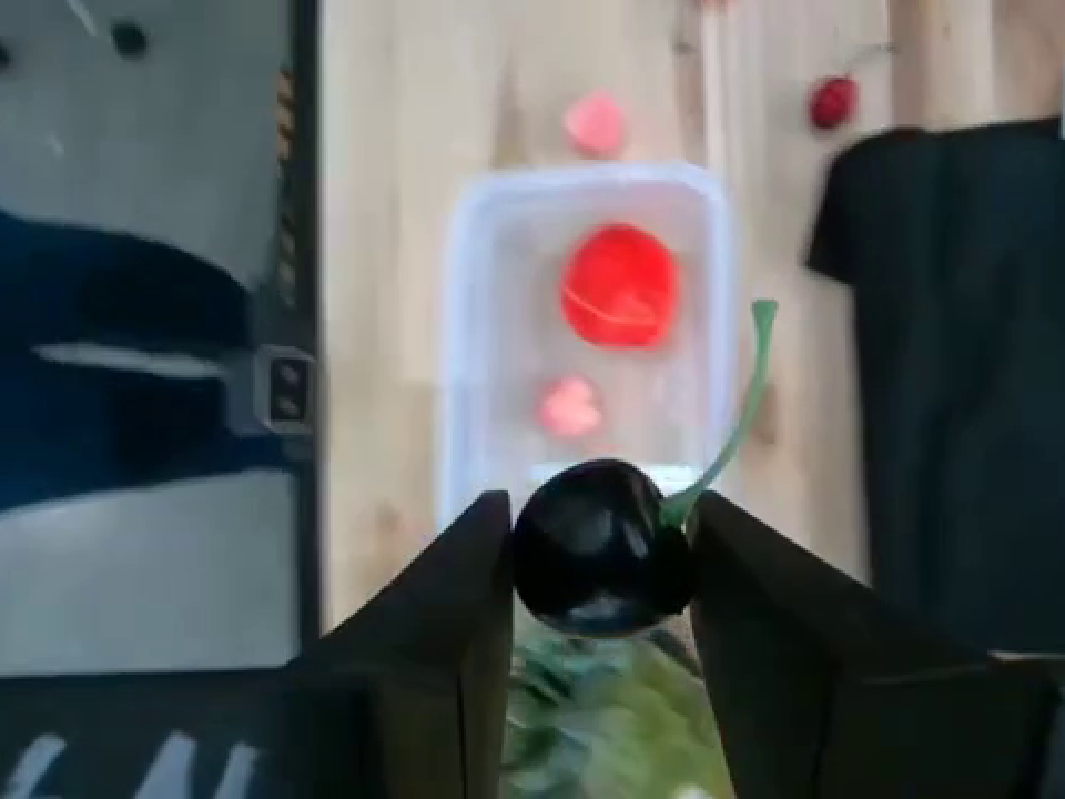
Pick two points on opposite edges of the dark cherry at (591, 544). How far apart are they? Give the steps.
Real size: about 2.4 cm
Endpoints: (557, 475), (635, 632)
Size in the image = sqrt((635 - 557)^2 + (632 - 475)^2) = 175 px
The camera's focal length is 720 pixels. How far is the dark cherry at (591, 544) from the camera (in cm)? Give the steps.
Depth = focal length * real size / size in the image = 720 * 2.4 / 175 = 9.9 cm
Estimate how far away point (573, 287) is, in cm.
33.4
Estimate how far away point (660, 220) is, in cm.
37.3
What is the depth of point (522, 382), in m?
0.39
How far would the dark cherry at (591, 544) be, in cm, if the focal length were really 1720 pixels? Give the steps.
Depth = focal length * real size / size in the image = 1720 * 2.4 / 175 = 23.6 cm
